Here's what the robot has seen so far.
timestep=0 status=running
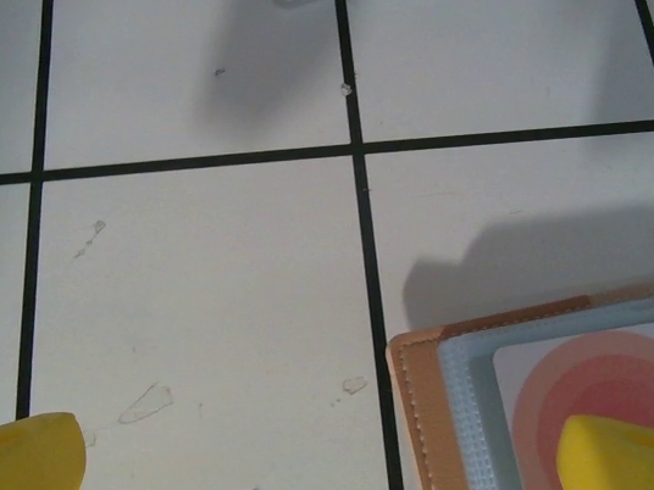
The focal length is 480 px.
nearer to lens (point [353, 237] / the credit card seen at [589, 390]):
credit card seen at [589, 390]
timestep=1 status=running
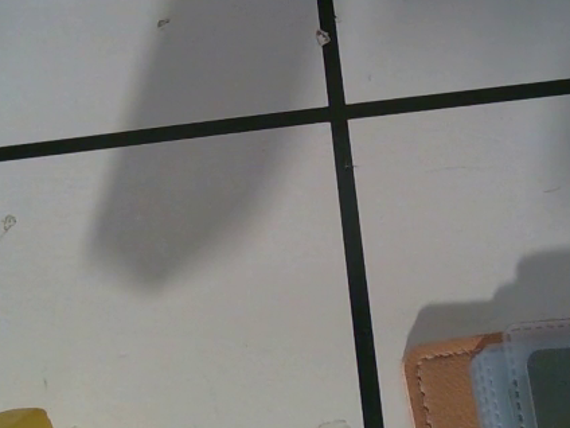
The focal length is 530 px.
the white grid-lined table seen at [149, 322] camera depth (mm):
115
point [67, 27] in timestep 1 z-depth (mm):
143
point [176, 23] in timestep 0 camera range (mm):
162
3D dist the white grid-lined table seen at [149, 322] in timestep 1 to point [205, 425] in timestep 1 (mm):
25
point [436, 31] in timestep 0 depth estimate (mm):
162
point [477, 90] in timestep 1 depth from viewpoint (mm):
123
